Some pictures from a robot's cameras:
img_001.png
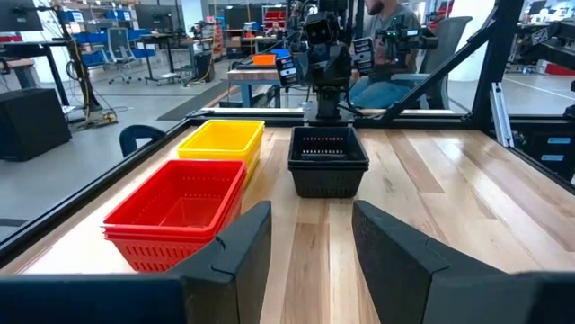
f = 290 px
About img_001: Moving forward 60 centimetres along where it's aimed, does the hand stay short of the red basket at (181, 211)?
No
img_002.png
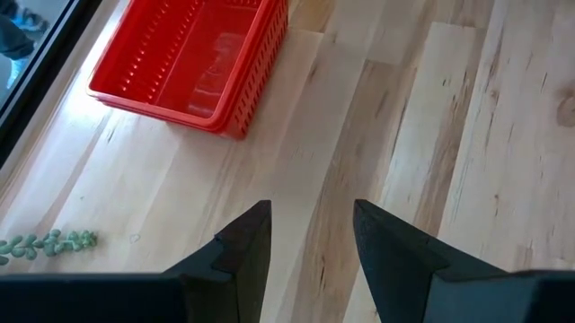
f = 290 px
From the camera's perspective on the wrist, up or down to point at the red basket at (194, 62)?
Up
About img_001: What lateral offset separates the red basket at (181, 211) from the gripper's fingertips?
15.8 centimetres to the left
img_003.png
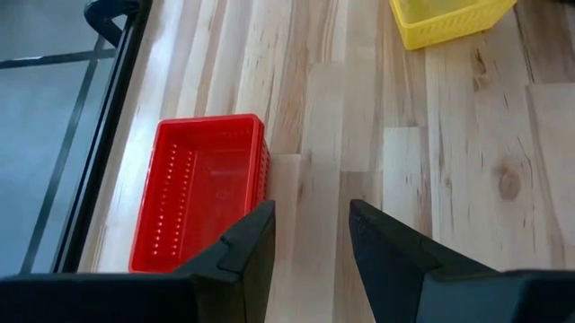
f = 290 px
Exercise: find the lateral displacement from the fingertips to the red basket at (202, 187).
11.1 centimetres to the left
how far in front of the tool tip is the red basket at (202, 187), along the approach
20.8 centimetres
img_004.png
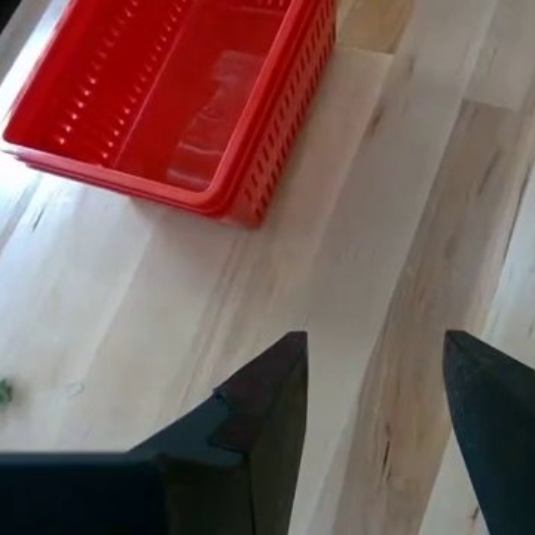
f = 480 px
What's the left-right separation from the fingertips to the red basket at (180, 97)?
10.0 centimetres to the left
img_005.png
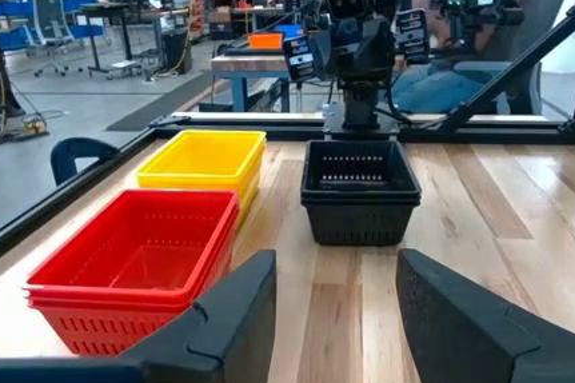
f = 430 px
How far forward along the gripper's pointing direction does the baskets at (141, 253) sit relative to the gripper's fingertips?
26.8 centimetres
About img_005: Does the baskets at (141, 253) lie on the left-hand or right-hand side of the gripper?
Left
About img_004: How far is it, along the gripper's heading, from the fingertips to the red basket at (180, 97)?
19.2 centimetres
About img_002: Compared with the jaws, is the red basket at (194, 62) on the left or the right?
Left
